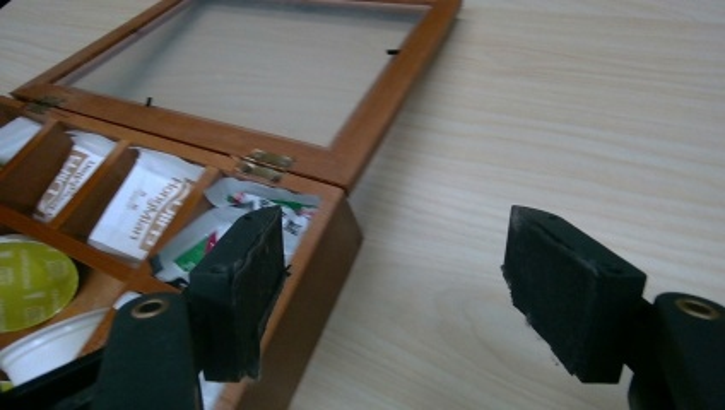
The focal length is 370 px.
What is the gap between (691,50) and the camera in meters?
0.222

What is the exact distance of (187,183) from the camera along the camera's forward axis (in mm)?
191

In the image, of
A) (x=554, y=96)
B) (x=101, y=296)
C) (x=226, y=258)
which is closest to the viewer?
(x=226, y=258)

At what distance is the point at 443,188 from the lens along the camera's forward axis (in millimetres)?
209

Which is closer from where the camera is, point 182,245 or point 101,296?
point 182,245

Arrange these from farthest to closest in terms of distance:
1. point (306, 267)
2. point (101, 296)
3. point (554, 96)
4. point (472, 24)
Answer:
1. point (472, 24)
2. point (554, 96)
3. point (101, 296)
4. point (306, 267)

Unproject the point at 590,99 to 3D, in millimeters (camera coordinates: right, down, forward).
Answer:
(136, -62, 219)

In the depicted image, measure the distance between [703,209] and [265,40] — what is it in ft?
1.013

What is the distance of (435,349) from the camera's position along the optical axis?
0.169 meters

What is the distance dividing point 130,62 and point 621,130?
380mm

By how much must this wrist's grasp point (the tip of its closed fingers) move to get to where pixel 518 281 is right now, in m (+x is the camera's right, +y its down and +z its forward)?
(0.026, 0.010, -0.031)

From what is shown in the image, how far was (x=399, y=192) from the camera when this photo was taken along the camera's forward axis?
0.698 feet

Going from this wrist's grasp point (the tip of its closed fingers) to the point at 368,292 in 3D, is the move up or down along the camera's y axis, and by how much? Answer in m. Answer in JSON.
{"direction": "down", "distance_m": 0.038}

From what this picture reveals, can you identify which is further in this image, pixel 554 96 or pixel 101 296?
pixel 554 96

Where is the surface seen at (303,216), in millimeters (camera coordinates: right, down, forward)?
(-25, 5, 162)

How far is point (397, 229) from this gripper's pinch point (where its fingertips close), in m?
0.090

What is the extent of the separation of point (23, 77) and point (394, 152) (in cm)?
37.0

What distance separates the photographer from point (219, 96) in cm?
28.2

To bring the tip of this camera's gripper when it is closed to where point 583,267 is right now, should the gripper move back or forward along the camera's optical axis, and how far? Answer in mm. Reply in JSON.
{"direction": "back", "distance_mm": 48}

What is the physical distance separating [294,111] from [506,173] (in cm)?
14.6

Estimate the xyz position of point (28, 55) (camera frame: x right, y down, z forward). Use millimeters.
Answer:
(-330, -148, 366)

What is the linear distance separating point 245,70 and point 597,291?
290 millimetres

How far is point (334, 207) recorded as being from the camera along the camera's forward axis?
153 mm

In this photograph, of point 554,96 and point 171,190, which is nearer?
point 171,190

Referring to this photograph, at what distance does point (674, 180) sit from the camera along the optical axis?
0.607ft

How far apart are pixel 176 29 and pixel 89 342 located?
0.299m

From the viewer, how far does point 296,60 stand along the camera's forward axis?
287 millimetres
